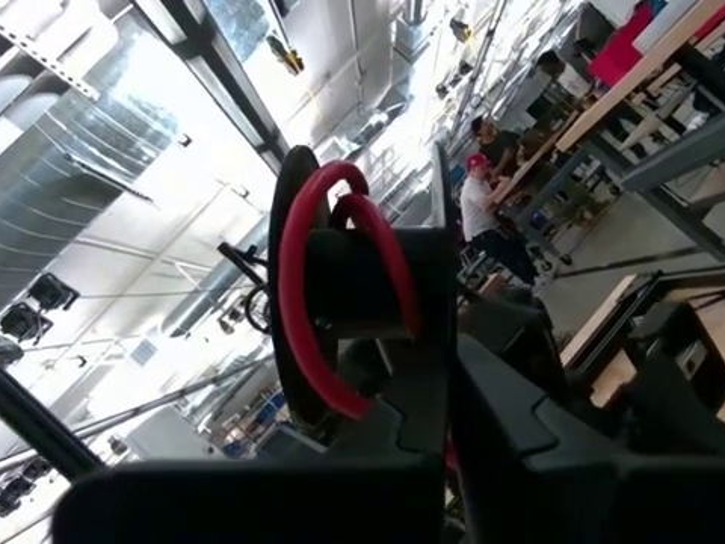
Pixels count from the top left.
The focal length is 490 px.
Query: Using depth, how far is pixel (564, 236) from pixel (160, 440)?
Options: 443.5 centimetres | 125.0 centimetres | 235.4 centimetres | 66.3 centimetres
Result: 443.5 centimetres
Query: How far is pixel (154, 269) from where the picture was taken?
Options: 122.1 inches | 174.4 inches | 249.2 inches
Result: 174.4 inches
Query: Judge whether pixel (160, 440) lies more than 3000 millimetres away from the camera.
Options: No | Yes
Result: Yes
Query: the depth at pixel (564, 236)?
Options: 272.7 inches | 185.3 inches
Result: 185.3 inches
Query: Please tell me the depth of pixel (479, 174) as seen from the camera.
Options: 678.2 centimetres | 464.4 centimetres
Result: 464.4 centimetres
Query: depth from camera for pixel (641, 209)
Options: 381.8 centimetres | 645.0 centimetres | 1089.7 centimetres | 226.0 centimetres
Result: 381.8 centimetres
